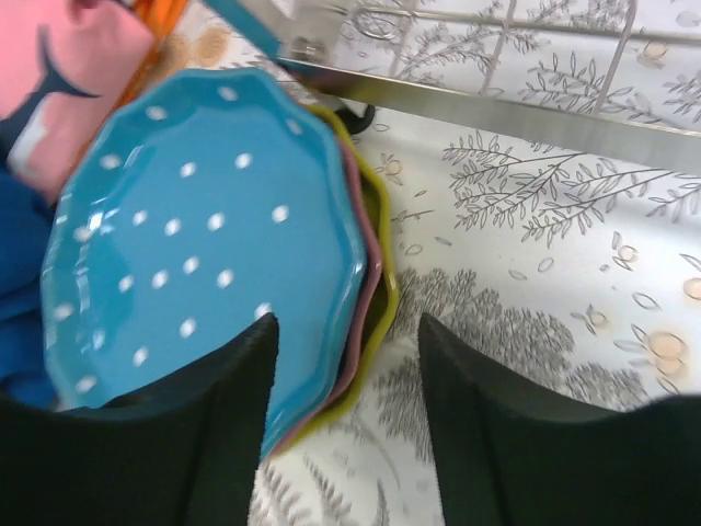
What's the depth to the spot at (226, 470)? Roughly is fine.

9 centimeters.

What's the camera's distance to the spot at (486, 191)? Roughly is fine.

20 centimeters.

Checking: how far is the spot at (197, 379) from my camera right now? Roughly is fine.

9 centimeters.

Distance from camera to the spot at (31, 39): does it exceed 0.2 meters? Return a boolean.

True

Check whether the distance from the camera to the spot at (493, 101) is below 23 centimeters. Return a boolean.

True

